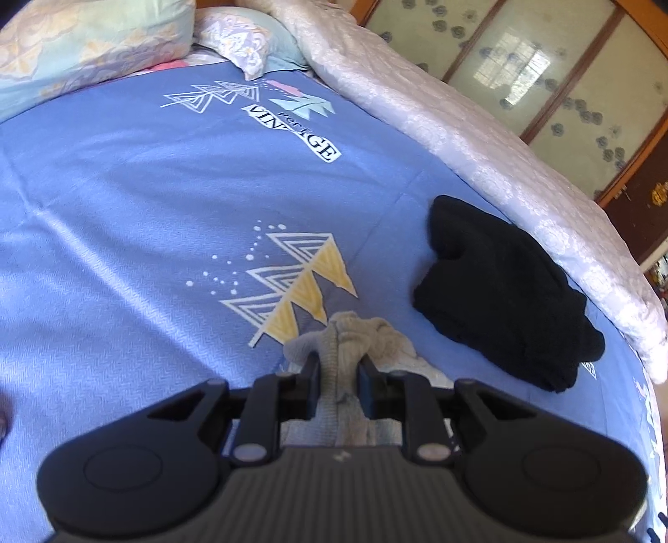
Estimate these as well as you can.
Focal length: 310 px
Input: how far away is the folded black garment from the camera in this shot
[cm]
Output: roughly 28.8 cm
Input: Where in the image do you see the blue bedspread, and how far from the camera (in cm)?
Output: (125, 234), 19.0 cm
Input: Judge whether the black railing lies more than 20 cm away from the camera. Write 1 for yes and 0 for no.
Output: not in view
